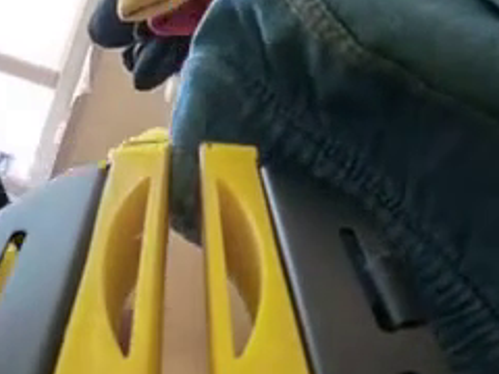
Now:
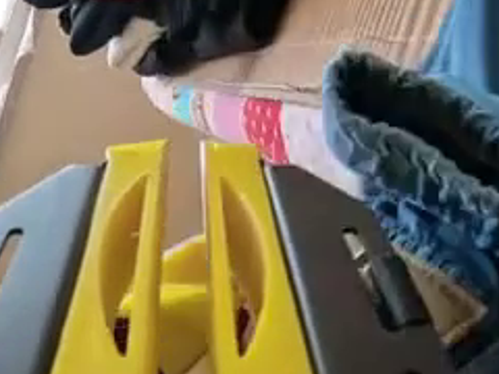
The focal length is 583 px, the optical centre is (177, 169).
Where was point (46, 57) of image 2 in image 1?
[103, 96]
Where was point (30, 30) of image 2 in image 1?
[87, 71]
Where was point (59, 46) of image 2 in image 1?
[118, 84]
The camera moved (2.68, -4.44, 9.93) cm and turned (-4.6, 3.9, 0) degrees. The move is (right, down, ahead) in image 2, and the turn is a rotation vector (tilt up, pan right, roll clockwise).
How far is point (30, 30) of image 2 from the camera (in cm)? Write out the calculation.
Match in image 1: (87, 71)
Lens distortion: too large to triangulate
Depth ≈ 164.4 cm
